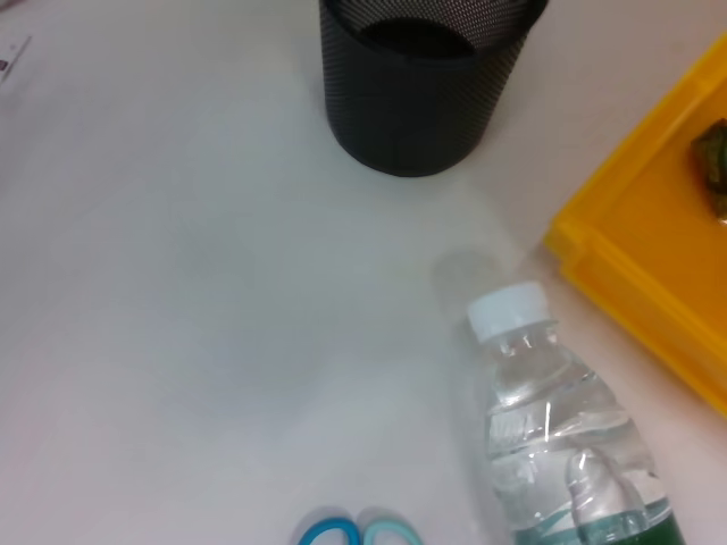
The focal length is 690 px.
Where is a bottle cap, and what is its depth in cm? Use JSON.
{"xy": [516, 307], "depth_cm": 27.0}
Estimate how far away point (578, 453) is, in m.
0.25
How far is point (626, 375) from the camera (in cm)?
30.6
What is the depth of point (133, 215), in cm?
31.6
